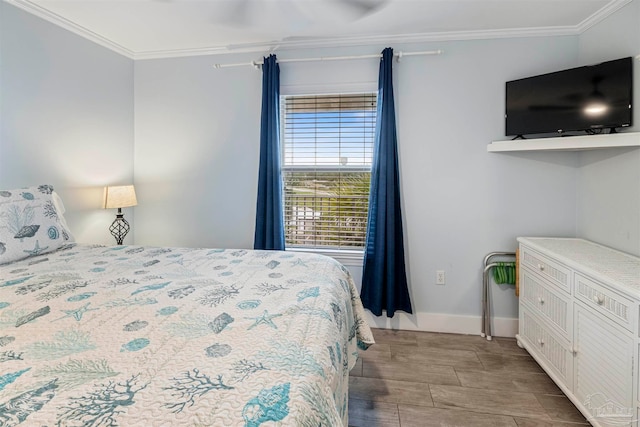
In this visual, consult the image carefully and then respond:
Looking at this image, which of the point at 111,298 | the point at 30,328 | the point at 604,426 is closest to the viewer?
the point at 30,328

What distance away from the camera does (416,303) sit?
290 cm

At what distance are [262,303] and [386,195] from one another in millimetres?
1750

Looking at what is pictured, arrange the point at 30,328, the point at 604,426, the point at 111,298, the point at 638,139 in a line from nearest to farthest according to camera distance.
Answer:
the point at 30,328
the point at 111,298
the point at 604,426
the point at 638,139

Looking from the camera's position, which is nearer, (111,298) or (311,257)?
(111,298)

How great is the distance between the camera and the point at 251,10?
2381 millimetres

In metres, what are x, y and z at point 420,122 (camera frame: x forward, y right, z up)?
(2.82, 0.86, 0.78)

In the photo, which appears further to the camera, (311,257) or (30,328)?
(311,257)

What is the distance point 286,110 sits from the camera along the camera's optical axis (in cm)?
308

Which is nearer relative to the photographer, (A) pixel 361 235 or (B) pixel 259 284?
(B) pixel 259 284

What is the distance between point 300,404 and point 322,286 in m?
0.78

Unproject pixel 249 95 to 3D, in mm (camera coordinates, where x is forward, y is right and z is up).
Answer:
(3062, -657, 1100)

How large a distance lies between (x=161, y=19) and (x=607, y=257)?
11.4ft

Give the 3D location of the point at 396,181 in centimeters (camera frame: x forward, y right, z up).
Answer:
(280, 65, 27)

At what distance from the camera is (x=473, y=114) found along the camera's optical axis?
2.75 metres

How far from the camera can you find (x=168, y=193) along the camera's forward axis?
3.28 metres

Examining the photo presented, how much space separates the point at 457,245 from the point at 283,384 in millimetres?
2410

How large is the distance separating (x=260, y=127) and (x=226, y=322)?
221 cm

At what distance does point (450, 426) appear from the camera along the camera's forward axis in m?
1.75

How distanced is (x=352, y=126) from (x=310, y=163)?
1.68ft

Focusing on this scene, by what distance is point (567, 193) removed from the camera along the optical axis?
8.72 feet

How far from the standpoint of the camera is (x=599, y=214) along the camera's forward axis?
2.37m

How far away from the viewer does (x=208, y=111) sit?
3.15 metres
